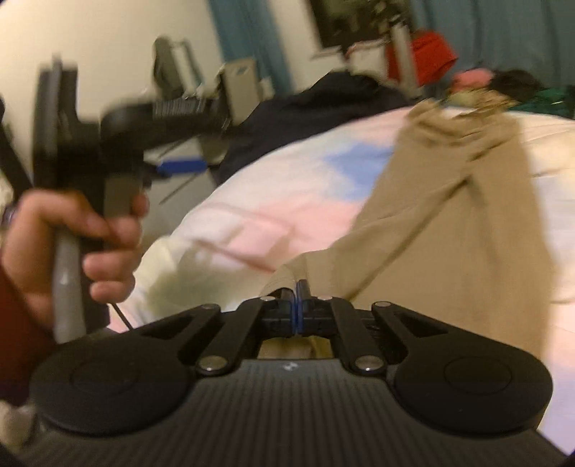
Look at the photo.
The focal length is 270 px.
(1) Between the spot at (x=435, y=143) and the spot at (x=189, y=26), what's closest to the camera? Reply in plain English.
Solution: Looking at the spot at (x=435, y=143) and the spot at (x=189, y=26), the camera sits closer to the spot at (x=435, y=143).
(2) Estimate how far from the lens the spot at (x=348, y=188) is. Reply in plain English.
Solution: The image puts the spot at (x=348, y=188) at a depth of 378 millimetres.
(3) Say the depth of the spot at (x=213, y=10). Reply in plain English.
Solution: From where the picture was taken, the spot at (x=213, y=10) is about 1497 millimetres away.
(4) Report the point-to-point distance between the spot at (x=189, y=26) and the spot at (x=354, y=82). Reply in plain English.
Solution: The spot at (x=189, y=26) and the spot at (x=354, y=82) sit about 1636 millimetres from each other.
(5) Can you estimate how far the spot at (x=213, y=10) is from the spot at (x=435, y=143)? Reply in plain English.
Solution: A string stretched from the spot at (x=435, y=143) to the spot at (x=213, y=10) would measure 2049 millimetres.
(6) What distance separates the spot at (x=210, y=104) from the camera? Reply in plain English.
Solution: The distance between the lens and the spot at (x=210, y=104) is 159 millimetres.
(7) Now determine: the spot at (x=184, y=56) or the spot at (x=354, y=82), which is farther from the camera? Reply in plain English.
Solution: When the spot at (x=184, y=56) and the spot at (x=354, y=82) are compared by camera distance, the farther is the spot at (x=184, y=56).
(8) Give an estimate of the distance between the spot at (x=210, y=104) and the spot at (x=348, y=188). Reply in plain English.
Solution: A straight line from the spot at (x=210, y=104) to the spot at (x=348, y=188) would be 258 millimetres long.
